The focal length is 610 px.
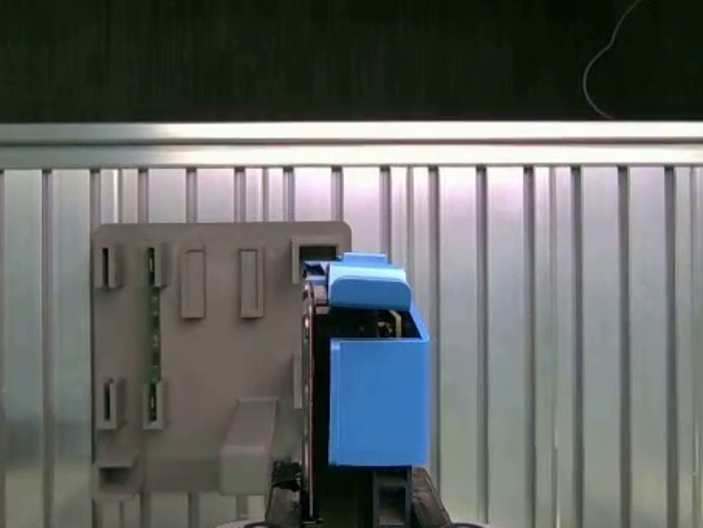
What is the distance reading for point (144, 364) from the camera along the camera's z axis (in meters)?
0.49

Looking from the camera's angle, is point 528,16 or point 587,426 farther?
point 528,16

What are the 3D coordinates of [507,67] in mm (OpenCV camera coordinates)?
(335, -425, 1320)

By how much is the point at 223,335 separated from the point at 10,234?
19.4cm

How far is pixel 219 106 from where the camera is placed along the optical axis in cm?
127.2

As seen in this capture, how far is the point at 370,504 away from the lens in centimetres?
12.1

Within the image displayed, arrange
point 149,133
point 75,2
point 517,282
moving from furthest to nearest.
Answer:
point 75,2
point 517,282
point 149,133

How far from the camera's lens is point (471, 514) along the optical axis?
522mm

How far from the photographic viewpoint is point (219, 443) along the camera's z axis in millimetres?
496

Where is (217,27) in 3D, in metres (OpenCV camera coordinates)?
(-0.286, -0.505, 1.263)

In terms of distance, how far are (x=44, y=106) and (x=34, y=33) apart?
0.16 metres

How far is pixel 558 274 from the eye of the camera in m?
0.52

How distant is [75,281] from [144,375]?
0.10 meters

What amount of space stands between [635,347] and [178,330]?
377 mm

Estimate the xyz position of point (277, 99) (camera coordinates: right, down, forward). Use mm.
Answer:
(-157, -350, 1281)

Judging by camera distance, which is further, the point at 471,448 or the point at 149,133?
the point at 471,448

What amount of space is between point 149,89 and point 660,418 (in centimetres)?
111.8

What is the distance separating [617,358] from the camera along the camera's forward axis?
527 mm

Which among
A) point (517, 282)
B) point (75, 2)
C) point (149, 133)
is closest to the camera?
point (149, 133)

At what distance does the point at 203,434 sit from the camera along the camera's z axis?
19.47 inches

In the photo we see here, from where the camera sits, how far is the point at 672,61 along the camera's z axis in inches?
53.25

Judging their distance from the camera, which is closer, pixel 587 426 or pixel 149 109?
pixel 587 426

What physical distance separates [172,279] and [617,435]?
1.276ft
